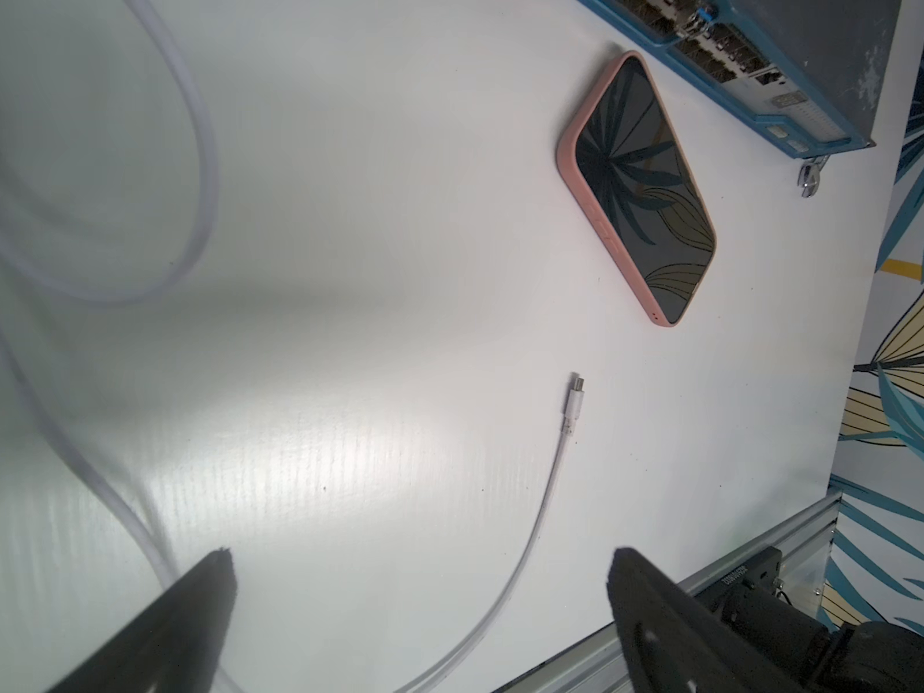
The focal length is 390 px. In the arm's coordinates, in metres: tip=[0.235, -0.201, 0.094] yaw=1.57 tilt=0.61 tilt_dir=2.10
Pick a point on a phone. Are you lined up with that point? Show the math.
Phone: at (640, 191)
Spot straight below the gripper: (323, 443)
Offset right in the image ≈ 0.185 m
Offset up in the image ≈ 0.107 m
Image right, in the arm's axes = (cos(yaw), sin(yaw)) = (cos(1.57), sin(1.57)) = (0.001, 1.000)
Image up, in the arm's axes = (-sin(yaw), cos(yaw)) = (-1.000, 0.001)
Move = offset right * image right + offset up * image up = 0.185 * (0.001, 1.000) + 0.107 * (-1.000, 0.001) = (-0.107, 0.185) m
New position = tip + move = (0.235, -0.201) + (-0.107, 0.185) = (0.128, -0.016) m
Distance to move = sqrt((-0.107)^2 + 0.185^2) = 0.214 m
Lined up (within 0.02 m)? 0.214 >= 0.02, so no
